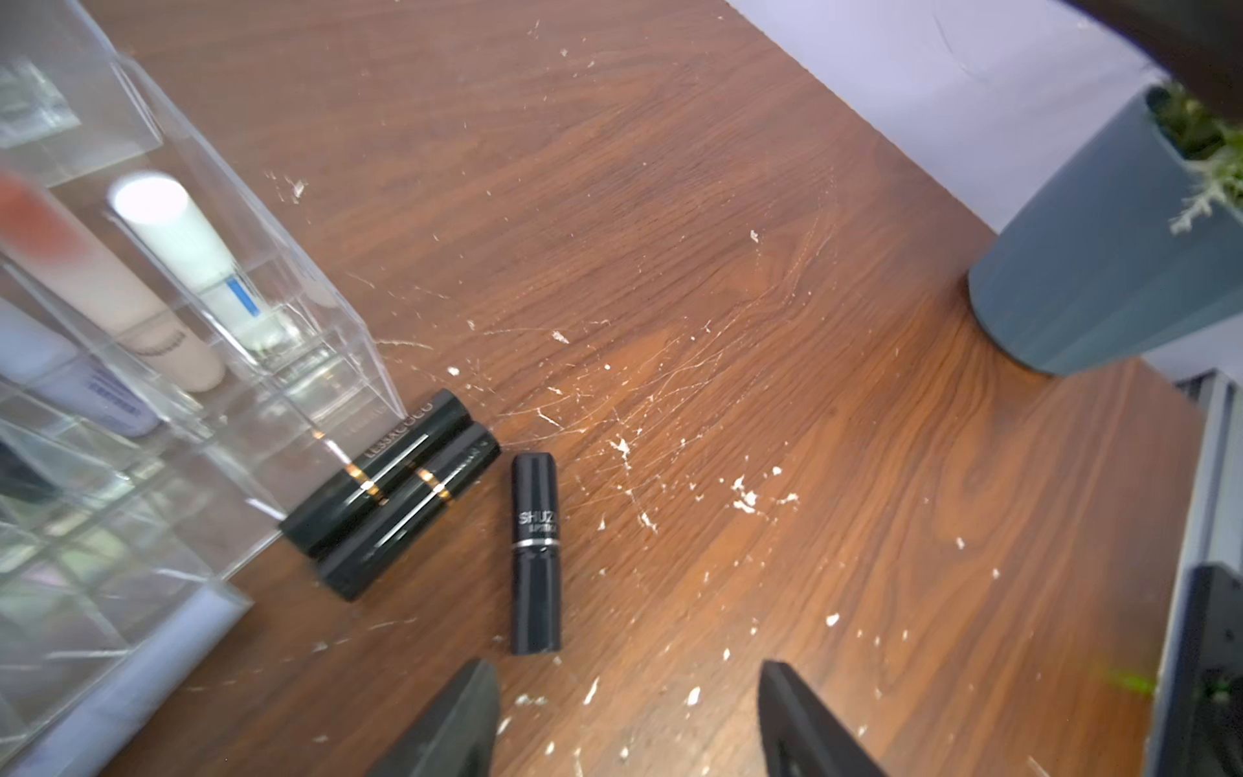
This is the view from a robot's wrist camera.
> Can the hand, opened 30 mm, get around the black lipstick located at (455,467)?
yep
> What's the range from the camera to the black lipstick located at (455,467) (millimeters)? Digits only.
184
